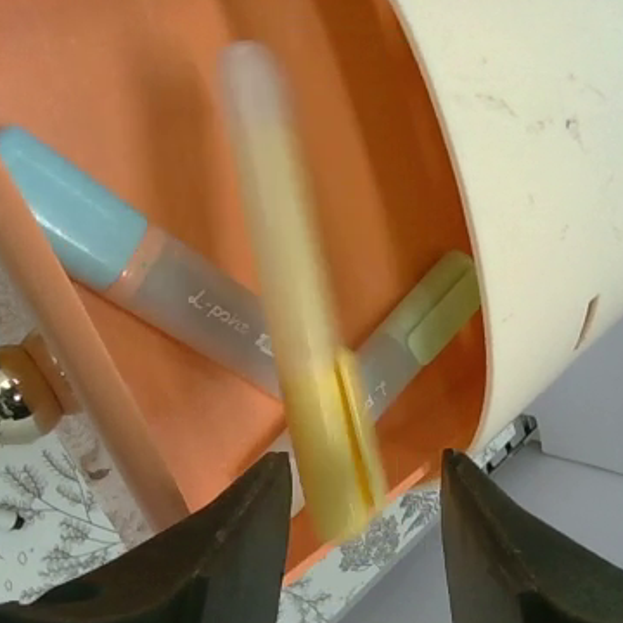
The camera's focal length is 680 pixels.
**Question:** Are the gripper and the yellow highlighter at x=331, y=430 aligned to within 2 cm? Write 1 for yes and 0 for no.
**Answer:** 1

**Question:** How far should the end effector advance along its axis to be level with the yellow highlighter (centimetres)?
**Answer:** 1.0 cm

